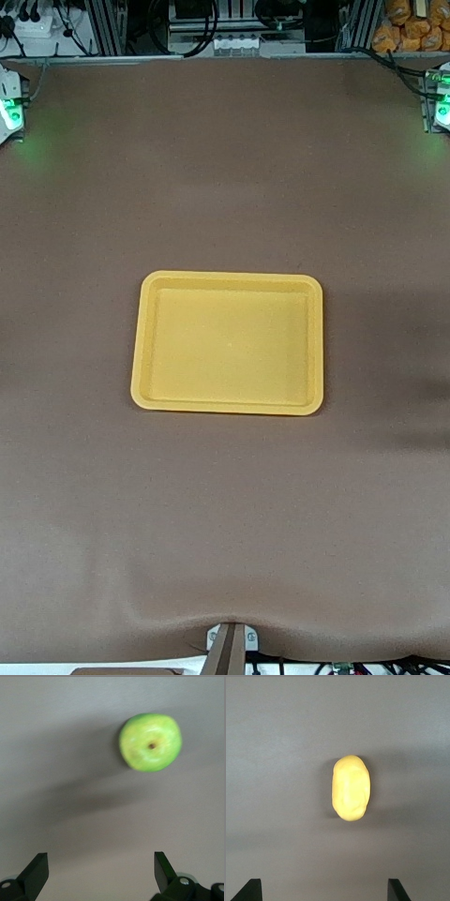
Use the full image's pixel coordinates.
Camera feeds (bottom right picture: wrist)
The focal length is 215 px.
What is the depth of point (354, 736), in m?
0.311
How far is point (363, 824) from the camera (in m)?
0.341
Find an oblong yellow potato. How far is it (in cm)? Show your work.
Position in the image: (350, 788)
Opposite edges: (351, 754), (351, 821)
Size in the image = 821 - 754 = 67 px
True size ≈ 8.4 cm
Depth = focal length × true size / size in the image = 215 × 8.4 / 67 = 27.0 cm
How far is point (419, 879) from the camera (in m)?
0.365
